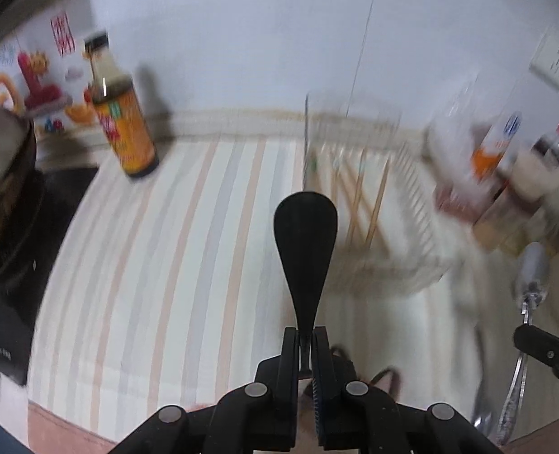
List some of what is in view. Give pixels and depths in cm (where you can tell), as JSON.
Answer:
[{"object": "black stove", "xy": [7, 299]}, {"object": "sauce bottle", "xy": [121, 123], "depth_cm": 31.1}, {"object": "metal spoon", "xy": [305, 245], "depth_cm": 12.7}, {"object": "clear plastic basket", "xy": [408, 245]}]

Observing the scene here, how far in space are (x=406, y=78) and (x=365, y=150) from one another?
0.143 meters

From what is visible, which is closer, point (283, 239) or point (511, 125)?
point (283, 239)

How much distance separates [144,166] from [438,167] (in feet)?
1.473

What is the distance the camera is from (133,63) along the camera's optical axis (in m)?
0.335

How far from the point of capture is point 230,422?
0.184 ft

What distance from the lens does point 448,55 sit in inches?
10.92

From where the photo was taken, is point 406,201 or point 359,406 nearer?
point 359,406

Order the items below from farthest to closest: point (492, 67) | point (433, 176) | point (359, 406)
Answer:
point (433, 176)
point (492, 67)
point (359, 406)

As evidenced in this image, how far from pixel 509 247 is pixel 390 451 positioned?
0.455 m

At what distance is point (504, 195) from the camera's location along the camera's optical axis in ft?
0.911

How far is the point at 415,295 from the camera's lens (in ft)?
0.987

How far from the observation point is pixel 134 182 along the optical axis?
15.73 inches

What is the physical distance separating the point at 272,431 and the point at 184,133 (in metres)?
0.476

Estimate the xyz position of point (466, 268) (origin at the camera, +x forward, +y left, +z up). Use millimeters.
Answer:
(319, -262, -52)

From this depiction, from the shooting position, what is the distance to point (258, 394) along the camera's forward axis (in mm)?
69

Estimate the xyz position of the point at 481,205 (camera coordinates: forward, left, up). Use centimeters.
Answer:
(33.9, -30.5, 4.4)

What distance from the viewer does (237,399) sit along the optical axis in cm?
6.6
